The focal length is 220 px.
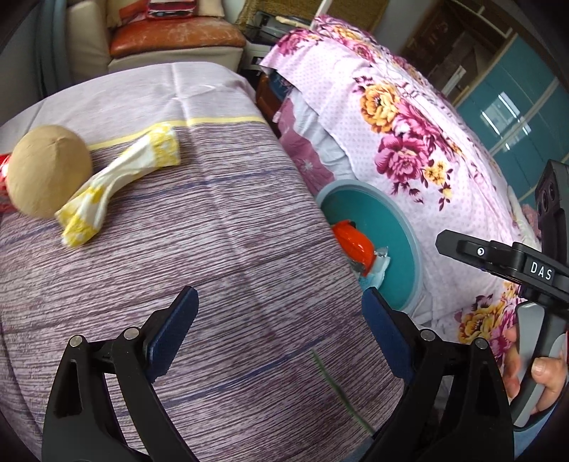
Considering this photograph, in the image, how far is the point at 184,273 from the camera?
0.147 meters

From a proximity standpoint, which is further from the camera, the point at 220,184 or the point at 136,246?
the point at 220,184

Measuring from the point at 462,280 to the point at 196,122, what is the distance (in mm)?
519

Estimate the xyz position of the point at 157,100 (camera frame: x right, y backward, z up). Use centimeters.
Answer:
(-15.6, -21.1, 16.9)

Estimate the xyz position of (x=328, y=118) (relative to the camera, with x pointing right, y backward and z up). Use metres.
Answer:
(0.119, -0.464, 0.272)

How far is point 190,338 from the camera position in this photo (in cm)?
12.8

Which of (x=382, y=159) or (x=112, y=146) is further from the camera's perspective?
(x=382, y=159)

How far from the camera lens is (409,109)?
1.150 feet

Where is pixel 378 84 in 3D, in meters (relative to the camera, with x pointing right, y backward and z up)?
(0.227, -0.375, 0.335)

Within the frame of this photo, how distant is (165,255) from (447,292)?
1.588 ft

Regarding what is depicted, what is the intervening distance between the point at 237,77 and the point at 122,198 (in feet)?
0.966

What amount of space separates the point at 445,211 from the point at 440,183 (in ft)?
0.177

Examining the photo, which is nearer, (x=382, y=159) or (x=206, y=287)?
(x=206, y=287)

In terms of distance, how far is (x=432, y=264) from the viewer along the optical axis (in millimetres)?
369

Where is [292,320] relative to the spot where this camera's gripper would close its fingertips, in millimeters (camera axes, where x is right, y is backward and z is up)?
(11, -28, -33)

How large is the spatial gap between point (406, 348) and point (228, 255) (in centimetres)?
13.6

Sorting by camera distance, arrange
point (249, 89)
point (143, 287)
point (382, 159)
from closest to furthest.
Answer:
point (143, 287)
point (249, 89)
point (382, 159)

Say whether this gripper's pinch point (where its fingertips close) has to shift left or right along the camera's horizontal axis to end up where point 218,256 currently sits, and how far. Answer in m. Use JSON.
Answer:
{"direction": "left", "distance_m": 0.045}

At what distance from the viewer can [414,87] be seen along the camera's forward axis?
0.414 m

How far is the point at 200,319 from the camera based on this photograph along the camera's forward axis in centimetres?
13.7

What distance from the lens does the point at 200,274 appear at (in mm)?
151

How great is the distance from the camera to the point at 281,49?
1.689ft

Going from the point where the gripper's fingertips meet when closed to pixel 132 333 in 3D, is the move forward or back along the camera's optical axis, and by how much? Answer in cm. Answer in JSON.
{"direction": "back", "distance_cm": 6.4}

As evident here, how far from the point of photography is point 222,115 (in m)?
0.231

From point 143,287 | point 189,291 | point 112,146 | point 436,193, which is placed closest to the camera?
point 189,291

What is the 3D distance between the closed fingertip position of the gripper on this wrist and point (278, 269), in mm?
43

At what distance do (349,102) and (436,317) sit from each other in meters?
0.517
